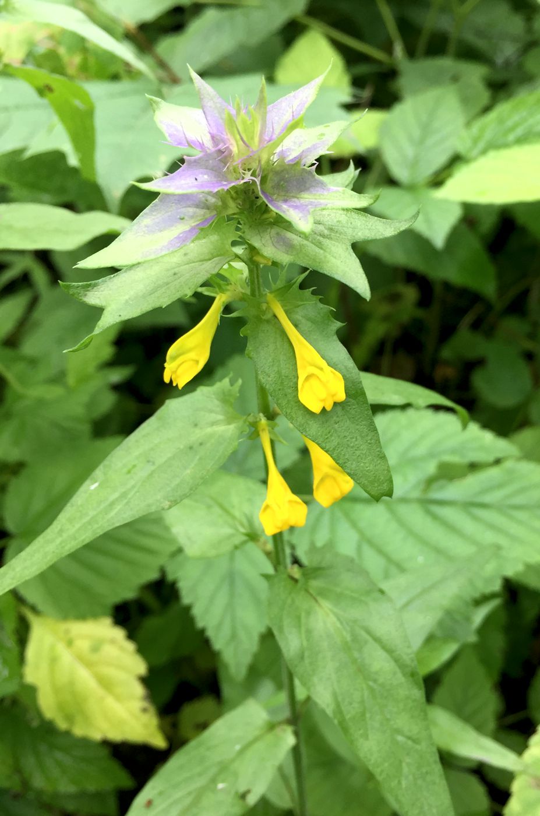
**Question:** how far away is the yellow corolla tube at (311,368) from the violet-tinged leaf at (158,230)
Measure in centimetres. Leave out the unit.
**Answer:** 2.6

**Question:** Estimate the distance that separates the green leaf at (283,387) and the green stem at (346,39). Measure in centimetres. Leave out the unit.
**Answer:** 22.2

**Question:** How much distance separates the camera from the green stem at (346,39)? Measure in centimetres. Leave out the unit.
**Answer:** 30.2

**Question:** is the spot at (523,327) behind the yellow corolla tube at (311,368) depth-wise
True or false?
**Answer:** true

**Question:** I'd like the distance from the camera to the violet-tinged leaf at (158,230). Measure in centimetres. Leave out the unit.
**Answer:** 11.4

